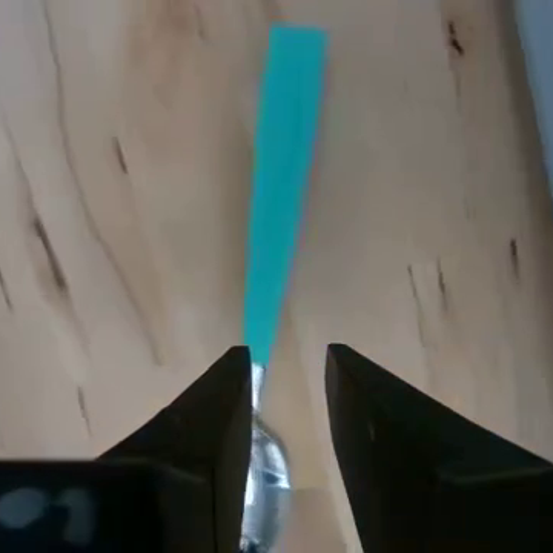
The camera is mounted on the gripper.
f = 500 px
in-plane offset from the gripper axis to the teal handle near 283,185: Right: 1 mm / up: 28 mm.
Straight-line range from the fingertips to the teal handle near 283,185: 79 mm.
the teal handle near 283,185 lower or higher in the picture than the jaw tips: Higher.
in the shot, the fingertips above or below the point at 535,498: Above.
